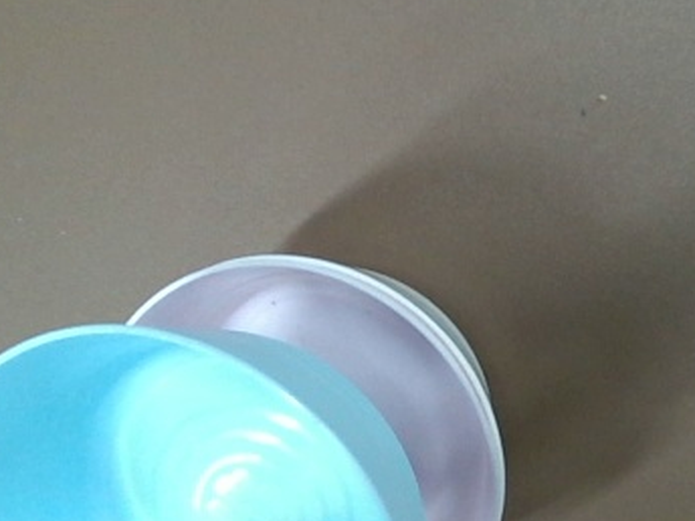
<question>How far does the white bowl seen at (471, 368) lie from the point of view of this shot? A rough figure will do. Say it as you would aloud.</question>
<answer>nine inches</answer>
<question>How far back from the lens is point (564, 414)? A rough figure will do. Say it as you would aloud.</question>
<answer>nine inches</answer>
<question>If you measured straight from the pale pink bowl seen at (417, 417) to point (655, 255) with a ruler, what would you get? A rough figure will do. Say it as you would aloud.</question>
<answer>three inches</answer>
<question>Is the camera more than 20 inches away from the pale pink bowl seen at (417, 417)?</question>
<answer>no</answer>
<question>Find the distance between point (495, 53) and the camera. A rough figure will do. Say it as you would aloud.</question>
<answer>nine inches</answer>
